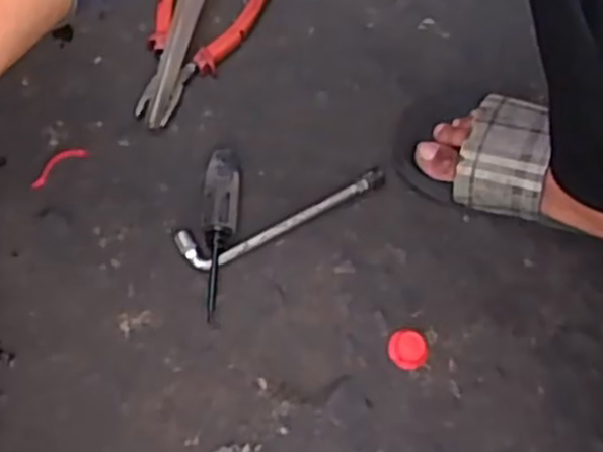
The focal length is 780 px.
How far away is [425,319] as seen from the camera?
67.9 centimetres

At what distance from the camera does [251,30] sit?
756 mm

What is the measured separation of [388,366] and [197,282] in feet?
0.585

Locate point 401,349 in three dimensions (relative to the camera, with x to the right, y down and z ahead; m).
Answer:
(0.084, 0.103, 0.659)

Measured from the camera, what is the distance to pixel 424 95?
29.80 inches

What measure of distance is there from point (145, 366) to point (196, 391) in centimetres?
4.8

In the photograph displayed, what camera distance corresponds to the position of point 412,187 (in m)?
0.715

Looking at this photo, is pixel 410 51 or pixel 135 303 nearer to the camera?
pixel 135 303

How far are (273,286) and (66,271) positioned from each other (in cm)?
17.9

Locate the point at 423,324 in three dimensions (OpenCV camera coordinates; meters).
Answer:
(0.105, 0.085, 0.678)

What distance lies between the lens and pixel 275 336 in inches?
26.04

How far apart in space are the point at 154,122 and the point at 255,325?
21.3cm

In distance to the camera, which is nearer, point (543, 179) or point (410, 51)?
point (543, 179)

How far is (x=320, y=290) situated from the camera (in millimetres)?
684

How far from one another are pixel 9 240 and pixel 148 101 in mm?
178

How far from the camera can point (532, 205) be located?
0.673 meters

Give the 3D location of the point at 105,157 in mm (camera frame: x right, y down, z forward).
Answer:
(-177, -62, 701)

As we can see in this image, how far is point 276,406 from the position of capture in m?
0.640

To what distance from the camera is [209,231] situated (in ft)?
2.210

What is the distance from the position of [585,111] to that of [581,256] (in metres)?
0.282

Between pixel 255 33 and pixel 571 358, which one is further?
pixel 255 33
